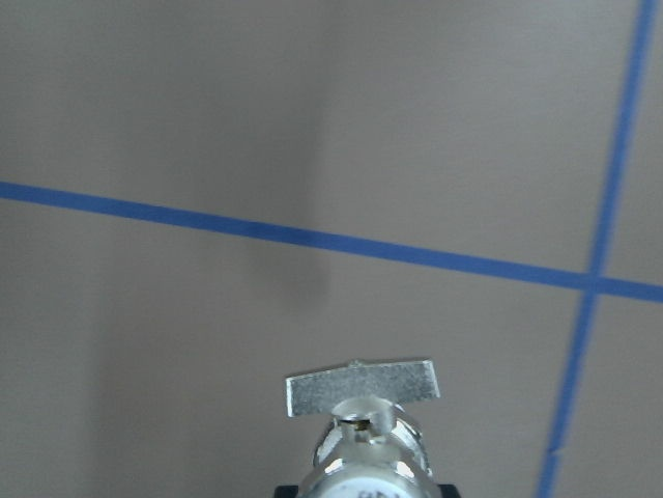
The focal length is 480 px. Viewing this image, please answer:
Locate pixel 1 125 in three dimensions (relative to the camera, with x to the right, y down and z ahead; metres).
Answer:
(-0.204, -0.078, 0.296)

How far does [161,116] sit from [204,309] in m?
0.120

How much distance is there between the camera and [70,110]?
29.4cm

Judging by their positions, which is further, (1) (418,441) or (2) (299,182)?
(2) (299,182)

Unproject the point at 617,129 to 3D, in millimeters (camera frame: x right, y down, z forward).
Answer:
(168, -72, 281)

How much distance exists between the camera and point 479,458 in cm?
29.6

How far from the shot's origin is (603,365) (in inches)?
11.38

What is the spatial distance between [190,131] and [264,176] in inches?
2.09

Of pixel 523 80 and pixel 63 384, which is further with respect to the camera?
pixel 63 384

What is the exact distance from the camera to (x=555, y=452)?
0.293m

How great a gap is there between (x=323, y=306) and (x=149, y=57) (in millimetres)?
184

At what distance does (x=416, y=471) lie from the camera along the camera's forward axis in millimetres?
153

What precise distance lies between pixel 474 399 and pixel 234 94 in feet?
0.772

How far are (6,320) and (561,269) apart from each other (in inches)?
13.58

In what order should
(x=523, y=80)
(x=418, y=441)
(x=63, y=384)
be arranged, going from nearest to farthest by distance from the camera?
1. (x=418, y=441)
2. (x=523, y=80)
3. (x=63, y=384)

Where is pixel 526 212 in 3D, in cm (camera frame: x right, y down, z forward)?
(11.6, -2.3, 28.6)

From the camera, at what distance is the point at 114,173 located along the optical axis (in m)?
0.295

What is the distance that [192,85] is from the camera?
0.290 m

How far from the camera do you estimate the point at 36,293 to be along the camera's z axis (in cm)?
30.1

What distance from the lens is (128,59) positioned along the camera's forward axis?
0.953ft

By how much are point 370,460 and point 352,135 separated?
0.631 feet

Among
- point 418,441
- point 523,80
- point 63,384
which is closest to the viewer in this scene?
point 418,441
